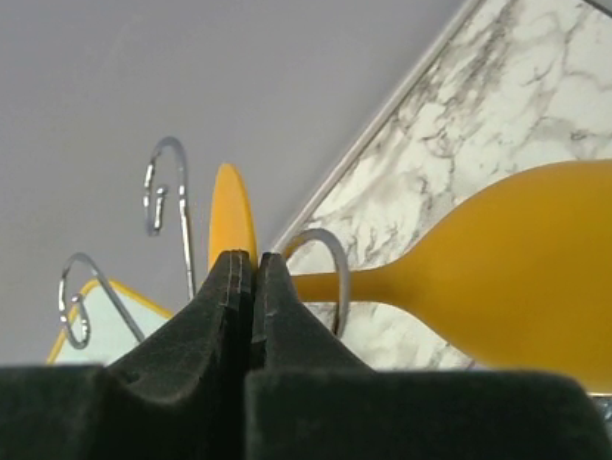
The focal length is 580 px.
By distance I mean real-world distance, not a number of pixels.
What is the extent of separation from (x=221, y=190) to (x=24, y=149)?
0.402 metres

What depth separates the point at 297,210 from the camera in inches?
27.98

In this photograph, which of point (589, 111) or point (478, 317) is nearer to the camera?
point (478, 317)

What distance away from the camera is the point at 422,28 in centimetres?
59.9

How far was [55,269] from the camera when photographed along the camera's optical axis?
24.34 inches

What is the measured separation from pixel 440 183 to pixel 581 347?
409 millimetres

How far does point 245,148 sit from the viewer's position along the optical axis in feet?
2.005

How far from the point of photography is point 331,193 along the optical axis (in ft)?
2.233

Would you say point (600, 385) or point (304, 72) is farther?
point (304, 72)

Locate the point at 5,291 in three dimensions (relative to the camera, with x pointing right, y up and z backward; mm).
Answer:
(-324, -66, -610)

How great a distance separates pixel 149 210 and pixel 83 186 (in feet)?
0.244

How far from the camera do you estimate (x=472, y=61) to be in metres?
0.567

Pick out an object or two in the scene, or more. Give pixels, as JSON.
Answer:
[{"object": "orange wine glass", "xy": [583, 261]}]

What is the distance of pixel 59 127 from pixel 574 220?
45.6cm

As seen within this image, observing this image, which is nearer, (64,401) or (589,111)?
(64,401)

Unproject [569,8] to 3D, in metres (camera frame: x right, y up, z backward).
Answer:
(0.231, 0.194, -0.501)

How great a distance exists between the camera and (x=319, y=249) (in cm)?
67.6

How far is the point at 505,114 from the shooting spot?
52.9 centimetres
